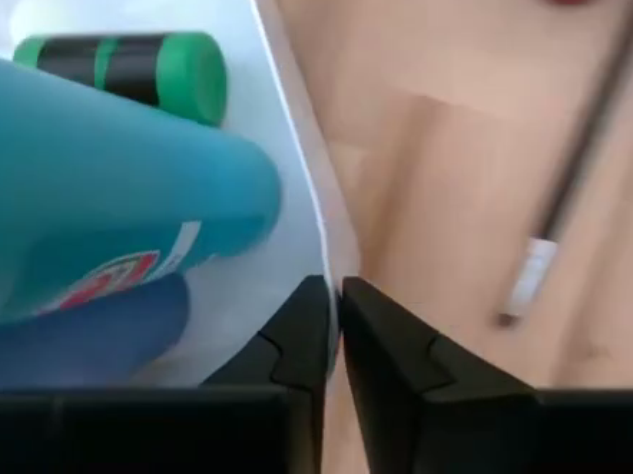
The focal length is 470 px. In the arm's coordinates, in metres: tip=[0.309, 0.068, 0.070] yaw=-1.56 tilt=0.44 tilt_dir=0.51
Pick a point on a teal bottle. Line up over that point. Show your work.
Teal bottle: pixel (29, 194)
Going straight down, the gripper lands at: (363, 274)
Offset right in the image ≈ -0.037 m
Offset up in the image ≈ 0.021 m
Image right, in the arm's axes = (cos(yaw), sin(yaw)) = (cos(-1.56), sin(-1.56)) = (0.011, -1.000)
Image up, in the arm's axes = (-sin(yaw), cos(yaw)) = (1.000, 0.011)
Move = offset right · image right + offset up · image up = -0.037 · (0.011, -1.000) + 0.021 · (1.000, 0.011) = (0.021, 0.037) m
New position = tip + move = (0.309, 0.068) + (0.021, 0.037) = (0.330, 0.105) m
Distance to move = √(0.021² + 0.037²) = 0.043 m
Already lined up (within 0.02 m)? 0.043 ≥ 0.02, so no
